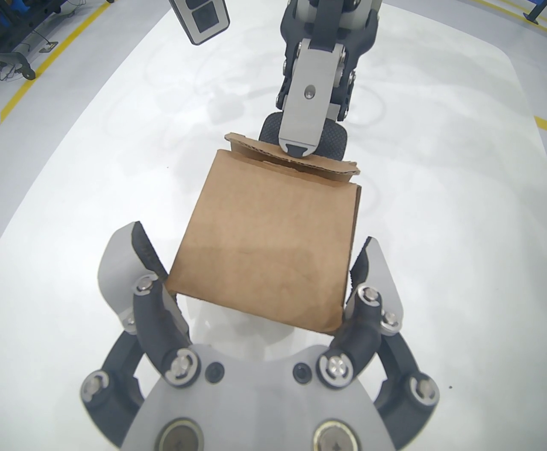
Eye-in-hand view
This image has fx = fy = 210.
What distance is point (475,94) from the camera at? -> It's about 262 mm away.
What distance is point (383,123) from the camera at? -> It's about 234 mm away.
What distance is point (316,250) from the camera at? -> It's about 103 mm away.
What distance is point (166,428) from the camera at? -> It's about 46 mm away.
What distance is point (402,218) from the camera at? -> It's about 196 mm away.
